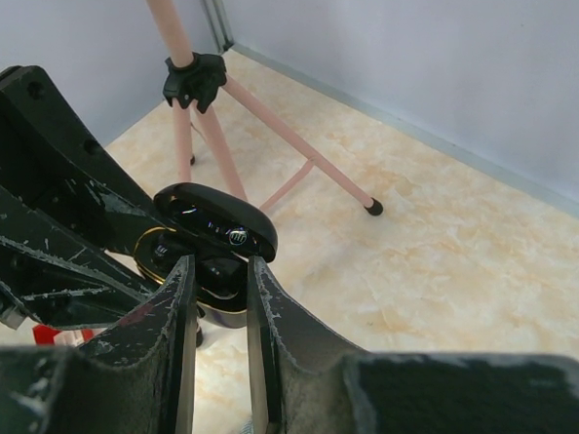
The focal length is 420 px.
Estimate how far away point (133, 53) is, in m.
0.780
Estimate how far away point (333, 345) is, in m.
0.074
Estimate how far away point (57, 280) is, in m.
0.181
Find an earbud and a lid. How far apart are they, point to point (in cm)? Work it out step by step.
Earbud: at (217, 271), depth ≈ 15.1 cm
Lid: at (217, 221), depth ≈ 16.0 cm
Difference across the image ≈ 1.7 cm
Depth difference = 16.0 - 15.1 = 0.9 cm
Straight-line distance = √(difference across the image² + depth difference²) = √(1.7² + 0.9²) = 1.9 cm
